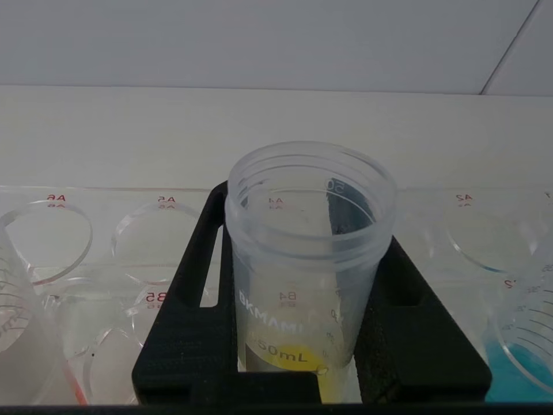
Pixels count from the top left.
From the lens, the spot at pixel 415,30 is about 323 millimetres away.
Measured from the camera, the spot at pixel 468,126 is 335 millimetres away.
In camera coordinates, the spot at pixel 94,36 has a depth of 302 millimetres.
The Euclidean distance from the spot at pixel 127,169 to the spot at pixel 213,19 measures 143 millimetres.
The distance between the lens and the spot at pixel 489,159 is 308 millimetres.
